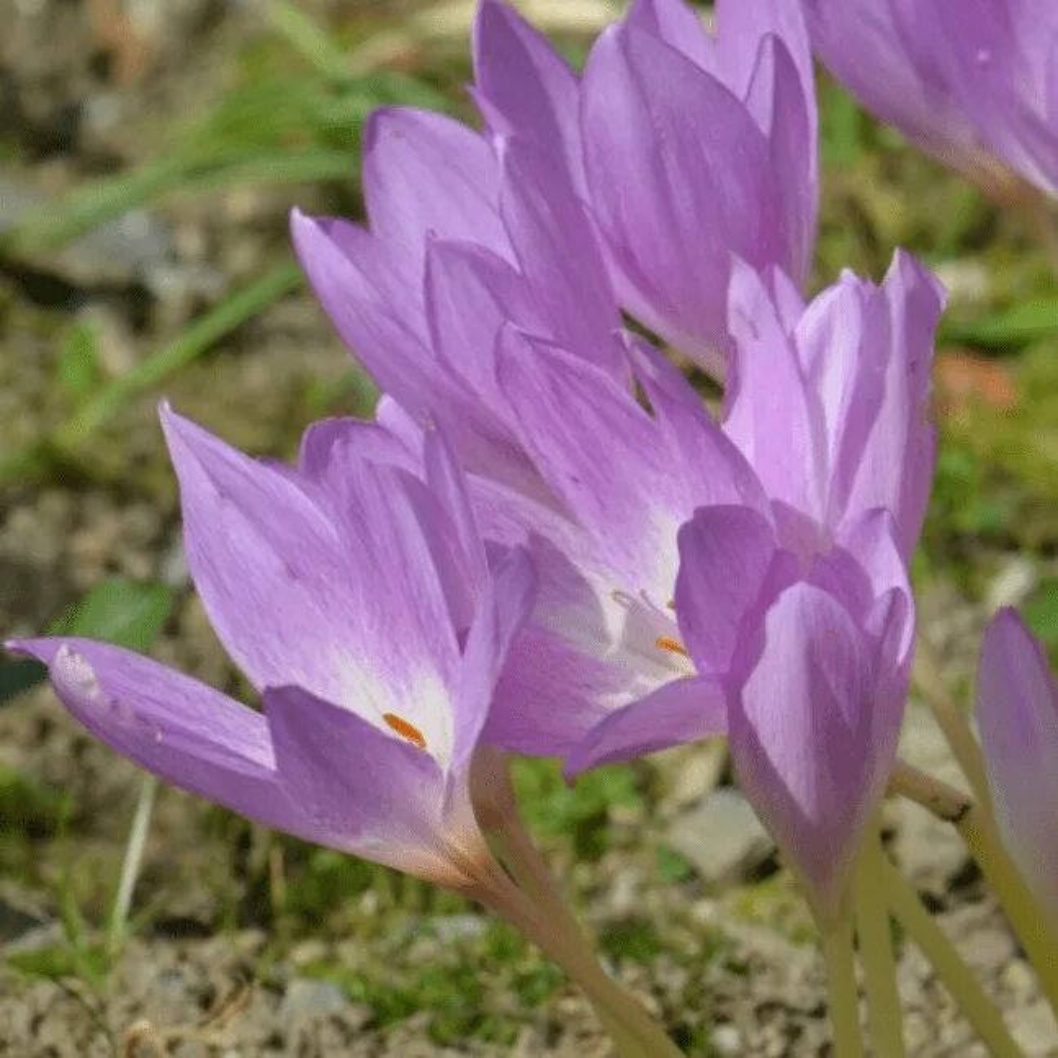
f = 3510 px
Along the viewing direction, how far away is the green leaf seen at [120, 614]? Round it. Spell it out.
Fifty-four centimetres

I need to know: is the pale green stem seen at [133, 859] over 30 centimetres from the camera?
Yep

How much is the distance from the pale green stem seen at [133, 859] to the pointed petal seen at [674, 187]? Round it. Spell it out.
Seventeen centimetres

the pointed petal seen at [674, 187] further from lens than the point at [641, 810]
Nope

Which sits in front relative to the camera, the point at [581, 224] or the point at [77, 517]?
The point at [581, 224]

Looking at this photo, what's the depth of the small stone seen at [721, 838]? Round it. Spell it out.
Fifty-nine centimetres

What is the true 3D distance from the green leaf seen at [120, 614] to the small stone seen at [721, 838]? Round it. Spell it out.
Twelve centimetres

In three-dimensional space, how far apart are the point at [581, 224] and the point at [641, 810]? Round it. Spell it out.
Twenty-three centimetres

